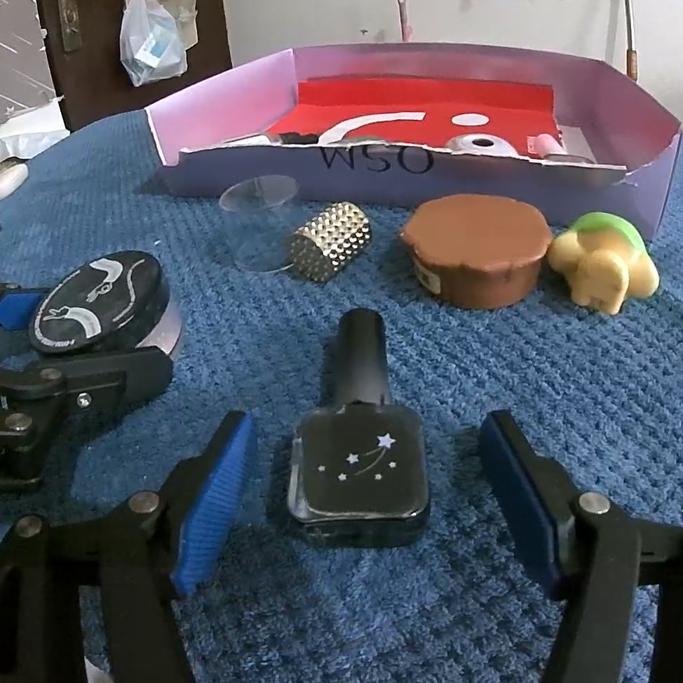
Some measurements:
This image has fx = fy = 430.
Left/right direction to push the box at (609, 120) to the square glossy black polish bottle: left.
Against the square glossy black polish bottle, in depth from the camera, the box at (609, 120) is farther.
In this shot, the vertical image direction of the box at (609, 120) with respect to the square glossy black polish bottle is up.
